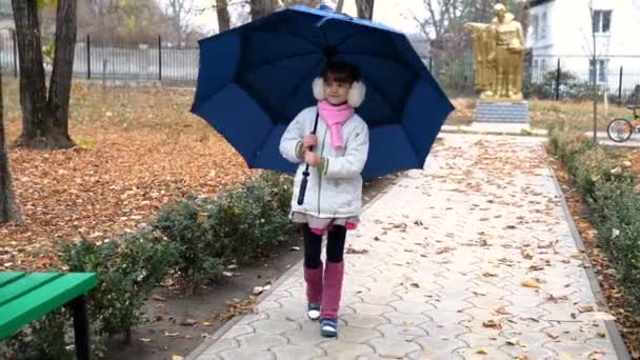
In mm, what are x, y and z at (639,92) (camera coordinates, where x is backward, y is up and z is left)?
(-34188, 3724, -13536)

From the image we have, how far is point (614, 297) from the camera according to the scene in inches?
220

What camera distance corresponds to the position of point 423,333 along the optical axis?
473cm

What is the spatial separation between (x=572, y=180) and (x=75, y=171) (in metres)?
6.98

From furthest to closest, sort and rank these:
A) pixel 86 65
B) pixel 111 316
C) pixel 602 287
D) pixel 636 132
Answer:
pixel 86 65 → pixel 636 132 → pixel 602 287 → pixel 111 316

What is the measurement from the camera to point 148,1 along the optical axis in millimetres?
43688

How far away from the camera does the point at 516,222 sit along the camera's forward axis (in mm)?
8414

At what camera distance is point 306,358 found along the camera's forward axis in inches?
166

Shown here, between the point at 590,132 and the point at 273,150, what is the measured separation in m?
18.1

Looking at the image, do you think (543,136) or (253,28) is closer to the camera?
(253,28)

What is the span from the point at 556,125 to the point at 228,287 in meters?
14.0

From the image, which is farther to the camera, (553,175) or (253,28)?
(553,175)

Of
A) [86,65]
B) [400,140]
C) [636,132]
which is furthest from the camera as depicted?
[86,65]

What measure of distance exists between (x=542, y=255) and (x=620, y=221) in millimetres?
956

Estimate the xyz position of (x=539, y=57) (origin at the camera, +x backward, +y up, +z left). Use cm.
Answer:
(-4691, 713, -1276)

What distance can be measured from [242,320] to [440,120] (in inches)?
66.2

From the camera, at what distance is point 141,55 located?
3944 cm

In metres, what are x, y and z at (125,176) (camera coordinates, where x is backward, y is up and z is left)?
(-10.86, 0.05, 2.61)

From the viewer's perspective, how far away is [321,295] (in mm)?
4781

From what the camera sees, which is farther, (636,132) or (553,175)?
(636,132)

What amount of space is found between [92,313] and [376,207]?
18.1 ft

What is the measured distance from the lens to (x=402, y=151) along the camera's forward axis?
4875mm

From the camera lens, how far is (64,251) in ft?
13.9
